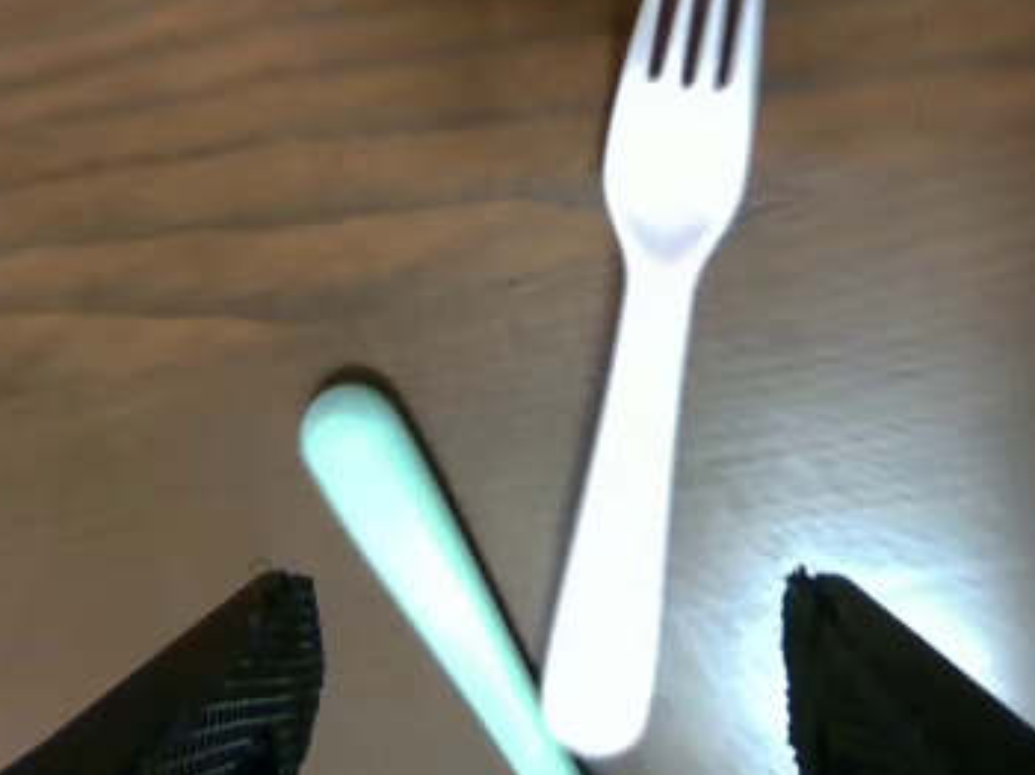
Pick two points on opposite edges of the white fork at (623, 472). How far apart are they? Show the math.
Physical size ~ 14.4 cm
Opposite edges: (577, 751), (693, 60)
Size in pixels = sqrt((693 - 577)**2 + (751 - 60)**2) = 701 px
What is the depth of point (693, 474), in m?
0.193
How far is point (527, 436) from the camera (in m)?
0.196
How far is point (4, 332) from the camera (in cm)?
20.9
